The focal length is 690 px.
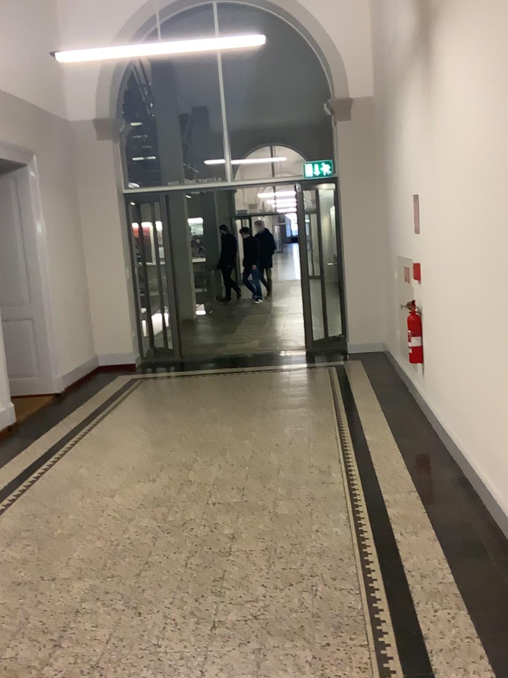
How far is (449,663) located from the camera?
243 cm

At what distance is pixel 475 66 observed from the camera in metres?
3.27

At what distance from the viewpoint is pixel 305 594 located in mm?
2953

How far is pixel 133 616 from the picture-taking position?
9.51ft

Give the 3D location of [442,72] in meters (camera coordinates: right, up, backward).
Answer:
(1.12, 1.58, -4.02)

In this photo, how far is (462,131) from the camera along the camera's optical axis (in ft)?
12.0

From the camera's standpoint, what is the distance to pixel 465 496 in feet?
12.4

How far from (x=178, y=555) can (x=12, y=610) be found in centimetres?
78

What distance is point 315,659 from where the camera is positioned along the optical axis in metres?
2.52

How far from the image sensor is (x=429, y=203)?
4.83m

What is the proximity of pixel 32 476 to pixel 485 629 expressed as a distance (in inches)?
123

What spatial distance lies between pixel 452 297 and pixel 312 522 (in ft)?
5.34

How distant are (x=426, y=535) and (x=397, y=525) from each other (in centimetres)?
18

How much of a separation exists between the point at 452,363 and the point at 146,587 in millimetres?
2305

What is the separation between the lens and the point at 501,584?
2.87m

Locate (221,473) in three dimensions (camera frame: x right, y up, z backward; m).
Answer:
(-0.21, -0.87, -4.53)

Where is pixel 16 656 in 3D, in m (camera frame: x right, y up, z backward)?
(-0.90, -1.20, -2.70)
